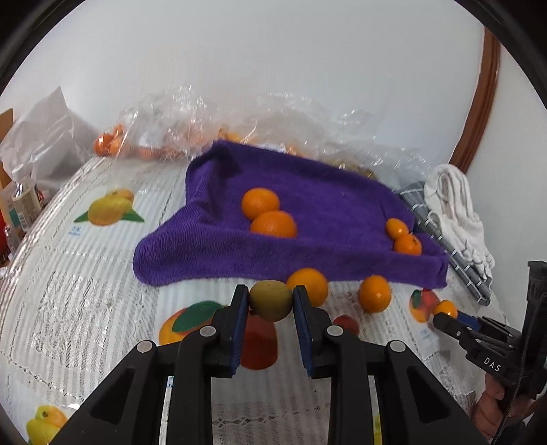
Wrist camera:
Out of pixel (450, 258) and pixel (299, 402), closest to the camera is pixel (299, 402).
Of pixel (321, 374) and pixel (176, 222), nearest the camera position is pixel (321, 374).
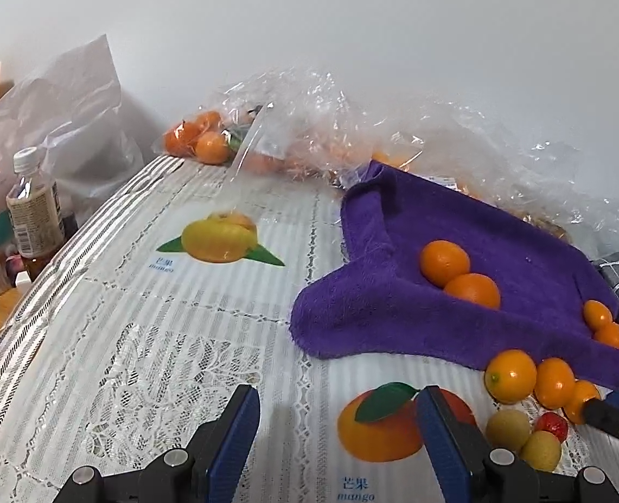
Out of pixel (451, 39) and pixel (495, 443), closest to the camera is pixel (495, 443).
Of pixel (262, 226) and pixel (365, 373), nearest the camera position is pixel (365, 373).
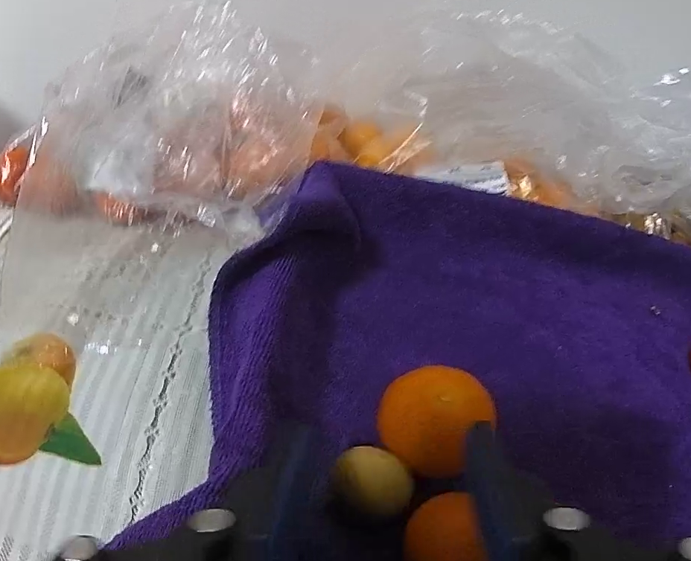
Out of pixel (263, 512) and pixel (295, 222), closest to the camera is pixel (263, 512).
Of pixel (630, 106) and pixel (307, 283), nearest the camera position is pixel (307, 283).
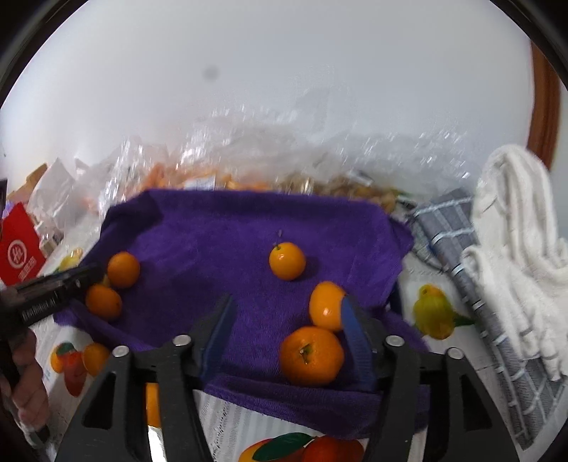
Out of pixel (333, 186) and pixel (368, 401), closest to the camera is pixel (368, 401).
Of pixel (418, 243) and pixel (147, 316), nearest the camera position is pixel (147, 316).
